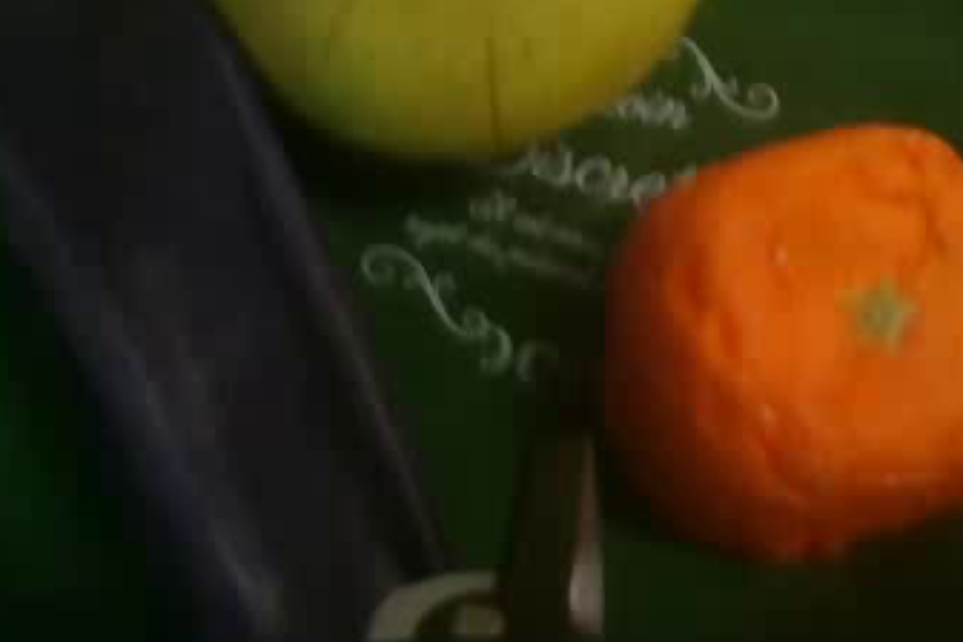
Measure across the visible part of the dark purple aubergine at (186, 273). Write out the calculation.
Actual size ≈ 3.4 cm
Opposite edges: (58, 335), (306, 216)
Size in the image = √((306 - 58)² + (335 - 216)²) = 275 px
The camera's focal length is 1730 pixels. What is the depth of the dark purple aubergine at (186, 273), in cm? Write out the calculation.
Distance from the camera = focal length × actual size / size in the image = 1730 × 3.4 / 275 = 21.4 cm
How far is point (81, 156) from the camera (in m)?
0.226
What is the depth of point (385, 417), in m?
0.214
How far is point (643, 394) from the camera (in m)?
0.228
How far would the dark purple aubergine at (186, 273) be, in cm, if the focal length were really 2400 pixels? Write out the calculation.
Distance from the camera = focal length × actual size / size in the image = 2400 × 3.4 / 275 = 29.7 cm
